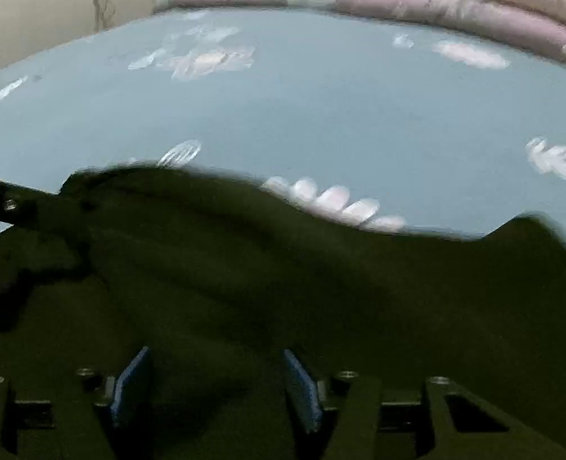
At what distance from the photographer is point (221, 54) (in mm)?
702

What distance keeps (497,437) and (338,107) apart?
45.3cm

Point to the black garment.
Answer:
(290, 277)

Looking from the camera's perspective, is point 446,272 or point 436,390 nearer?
point 436,390

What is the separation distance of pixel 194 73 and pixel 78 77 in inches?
10.32

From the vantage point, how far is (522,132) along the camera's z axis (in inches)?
17.13

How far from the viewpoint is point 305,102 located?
1.622 ft

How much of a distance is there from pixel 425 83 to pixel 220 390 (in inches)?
20.92

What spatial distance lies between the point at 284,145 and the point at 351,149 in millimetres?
66

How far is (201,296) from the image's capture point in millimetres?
195

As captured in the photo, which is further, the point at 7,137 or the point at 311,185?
the point at 7,137

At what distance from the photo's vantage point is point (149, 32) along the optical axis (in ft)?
3.150

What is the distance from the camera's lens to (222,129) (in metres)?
0.444

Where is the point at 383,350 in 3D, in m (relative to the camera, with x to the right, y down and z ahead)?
(0.048, 0.055, 0.186)

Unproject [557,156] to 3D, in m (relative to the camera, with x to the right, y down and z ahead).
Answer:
(0.311, -0.086, 0.391)

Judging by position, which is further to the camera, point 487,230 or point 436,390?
point 487,230

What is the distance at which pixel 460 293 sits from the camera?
0.690 ft

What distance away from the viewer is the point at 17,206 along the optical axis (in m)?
0.183
